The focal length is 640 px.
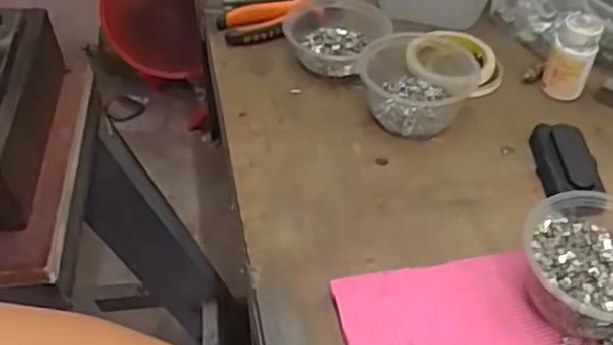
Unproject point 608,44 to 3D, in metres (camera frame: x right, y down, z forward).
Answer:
(0.327, -0.139, 0.676)

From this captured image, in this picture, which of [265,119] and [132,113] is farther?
[132,113]

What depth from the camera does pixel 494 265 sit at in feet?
1.645

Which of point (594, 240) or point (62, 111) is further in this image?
point (62, 111)

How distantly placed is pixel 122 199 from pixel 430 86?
478mm

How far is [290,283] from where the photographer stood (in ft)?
1.660

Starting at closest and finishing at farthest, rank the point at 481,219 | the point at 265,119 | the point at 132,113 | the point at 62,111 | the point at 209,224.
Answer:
1. the point at 481,219
2. the point at 265,119
3. the point at 62,111
4. the point at 209,224
5. the point at 132,113

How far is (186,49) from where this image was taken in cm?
146.0

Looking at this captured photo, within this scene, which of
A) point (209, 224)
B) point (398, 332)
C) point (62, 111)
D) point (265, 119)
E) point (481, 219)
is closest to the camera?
point (398, 332)

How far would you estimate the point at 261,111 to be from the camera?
63.0cm

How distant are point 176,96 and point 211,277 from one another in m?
0.776

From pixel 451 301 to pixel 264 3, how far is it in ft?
1.357

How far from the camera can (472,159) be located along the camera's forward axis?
0.598 metres

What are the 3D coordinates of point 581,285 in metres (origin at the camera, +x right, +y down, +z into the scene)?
(0.190, 0.079, 0.428)

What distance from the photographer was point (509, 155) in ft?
1.982

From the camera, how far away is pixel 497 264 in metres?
0.502

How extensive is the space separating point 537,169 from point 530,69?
0.142 metres

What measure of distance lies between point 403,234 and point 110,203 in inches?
20.26

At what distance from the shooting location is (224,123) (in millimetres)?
618

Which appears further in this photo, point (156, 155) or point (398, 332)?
point (156, 155)

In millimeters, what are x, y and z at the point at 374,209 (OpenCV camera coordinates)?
(60, 32, 561)

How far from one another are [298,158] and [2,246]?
10.53 inches

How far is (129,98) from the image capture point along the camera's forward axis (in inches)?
66.77
